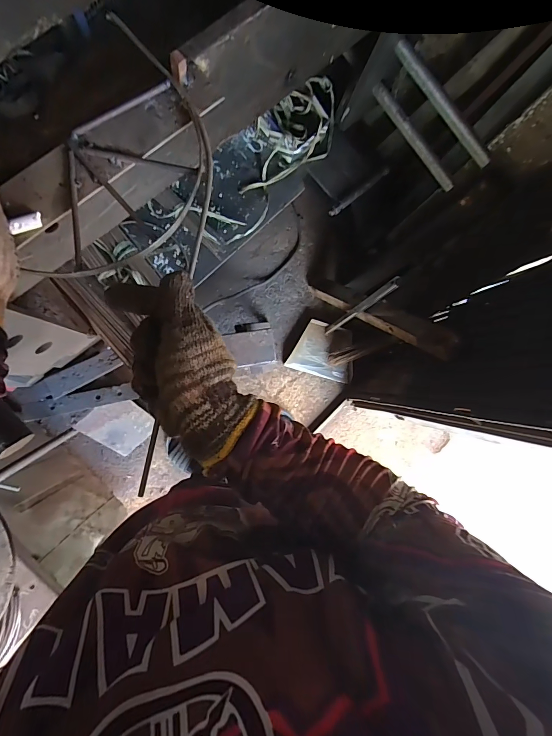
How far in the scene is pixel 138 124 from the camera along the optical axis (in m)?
0.337

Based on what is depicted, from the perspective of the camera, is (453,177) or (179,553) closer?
(179,553)

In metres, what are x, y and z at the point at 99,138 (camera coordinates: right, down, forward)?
(-0.160, -0.209, 0.331)

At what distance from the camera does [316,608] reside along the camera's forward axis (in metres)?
0.209

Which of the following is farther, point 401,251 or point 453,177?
point 401,251

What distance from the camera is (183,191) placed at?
89.2cm

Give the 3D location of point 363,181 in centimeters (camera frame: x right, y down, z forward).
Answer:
(22.7, -48.3, 94.5)

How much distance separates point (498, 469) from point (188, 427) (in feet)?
3.804

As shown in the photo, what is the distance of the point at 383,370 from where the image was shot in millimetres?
1172

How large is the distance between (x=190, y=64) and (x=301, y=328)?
967 millimetres

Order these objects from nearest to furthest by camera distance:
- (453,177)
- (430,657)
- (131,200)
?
(430,657) < (131,200) < (453,177)

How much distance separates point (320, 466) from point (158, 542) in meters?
0.149

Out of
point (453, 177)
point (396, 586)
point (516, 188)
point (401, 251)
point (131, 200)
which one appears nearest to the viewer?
point (396, 586)

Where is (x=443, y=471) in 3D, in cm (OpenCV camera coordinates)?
(62.9, 39.0, 136.7)

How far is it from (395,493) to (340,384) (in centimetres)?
101.1

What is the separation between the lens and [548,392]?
656 millimetres

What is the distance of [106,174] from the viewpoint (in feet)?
1.081

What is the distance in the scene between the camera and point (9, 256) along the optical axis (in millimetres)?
289

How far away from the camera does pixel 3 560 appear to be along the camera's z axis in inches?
16.28

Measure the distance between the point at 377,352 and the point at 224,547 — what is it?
3.489ft

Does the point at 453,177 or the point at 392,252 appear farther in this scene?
the point at 392,252

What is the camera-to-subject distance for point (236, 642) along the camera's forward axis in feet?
0.673

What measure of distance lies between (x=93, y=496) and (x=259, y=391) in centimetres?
60.0
